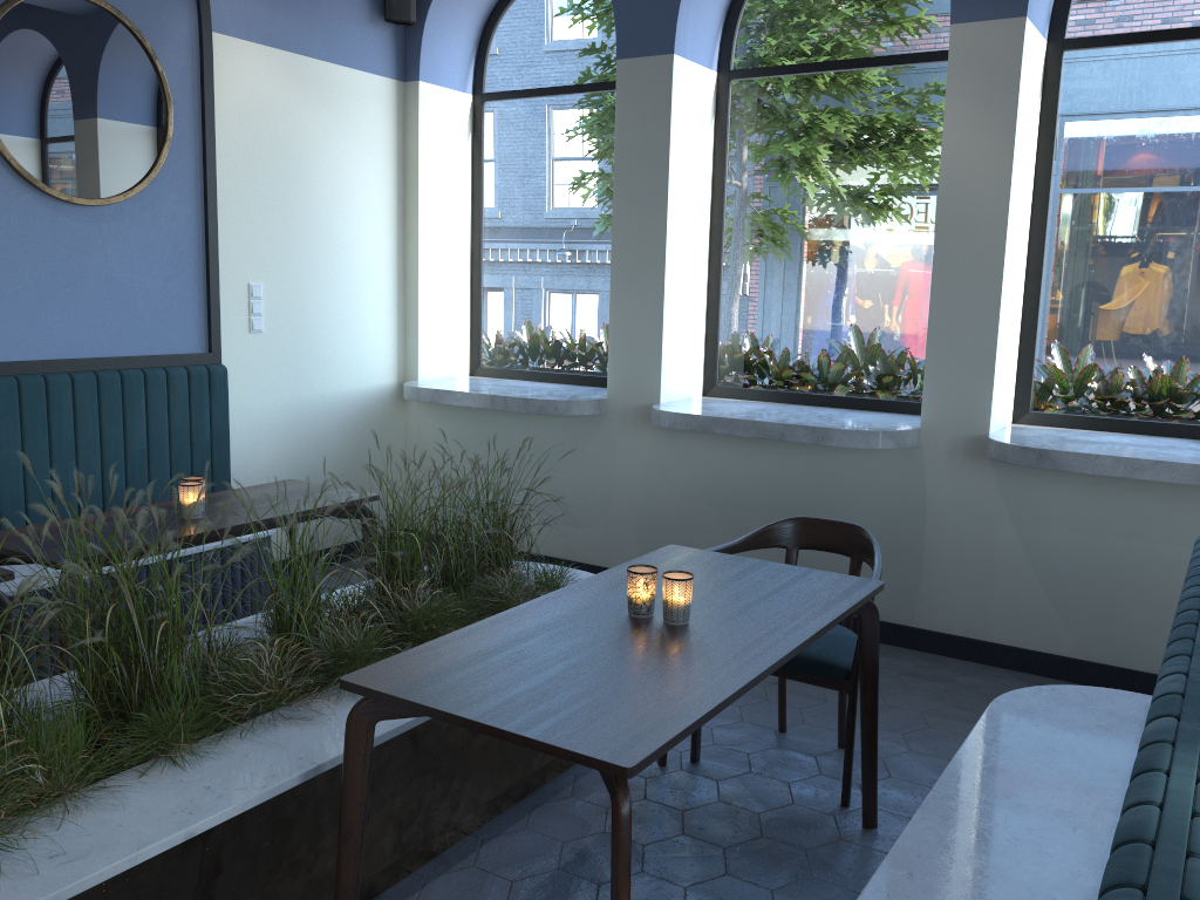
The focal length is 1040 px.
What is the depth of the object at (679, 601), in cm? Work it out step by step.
Edges: (677, 570), (676, 625)
Actual span ≈ 13.5 cm
Apparent span = √((677 - 676)² + (625 - 570)²) = 55 px
Depth = focal length · actual span / apparent span = 1040 · 13.5 / 55 = 255.3 cm
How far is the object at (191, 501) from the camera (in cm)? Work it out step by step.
Edges: (191, 476), (191, 520)
Actual span ≈ 15.1 cm
Apparent span = 520 - 476 = 44 px
Depth = focal length · actual span / apparent span = 1040 · 15.1 / 44 = 356.9 cm
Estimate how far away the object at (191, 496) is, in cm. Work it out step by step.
Edges: (196, 476), (196, 512)
Actual span ≈ 12.5 cm
Apparent span = 512 - 476 = 36 px
Depth = focal length · actual span / apparent span = 1040 · 12.5 / 36 = 361.1 cm
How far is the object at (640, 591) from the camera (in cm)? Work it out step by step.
Edges: (642, 564), (642, 618)
Actual span ≈ 13.4 cm
Apparent span = 618 - 564 = 54 px
Depth = focal length · actual span / apparent span = 1040 · 13.4 / 54 = 258.1 cm
